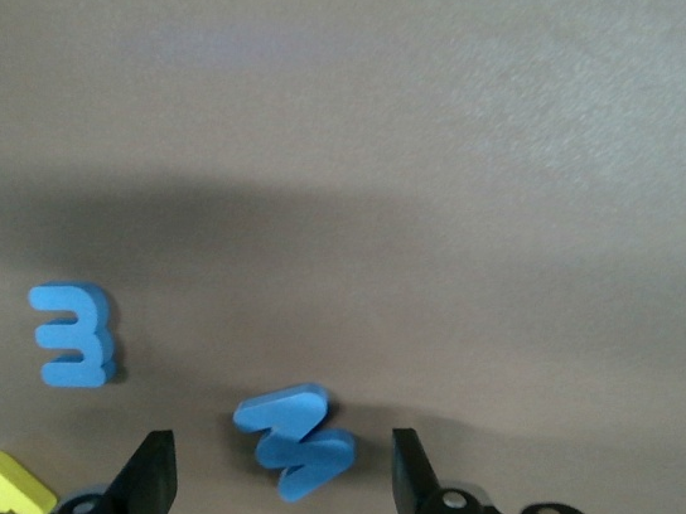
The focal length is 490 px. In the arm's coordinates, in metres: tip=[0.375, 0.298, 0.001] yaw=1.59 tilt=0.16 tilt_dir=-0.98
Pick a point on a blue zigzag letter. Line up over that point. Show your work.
Blue zigzag letter: pixel (314, 456)
Going straight down, the gripper lands at: (283, 446)
Gap right in the image ≈ 0.010 m
Gap up in the image ≈ -0.003 m
Image right, in the arm's axes = (cos(yaw), sin(yaw)) = (cos(1.59), sin(1.59)) = (-0.019, 1.000)
Image up, in the arm's axes = (-sin(yaw), cos(yaw)) = (-1.000, -0.019)
Move = gap right × image right + gap up × image up = 0.010 × (-0.019, 1.000) + (-0.003) × (-1.000, -0.019) = (0.003, 0.010) m
Goal = tip + move = (0.375, 0.298) + (0.003, 0.010) = (0.378, 0.308) m
Length of the move = √(0.003² + 0.010²) = 0.010 m
Lined up to begin with (within 0.02 m)? 0.010 < 0.02, so yes
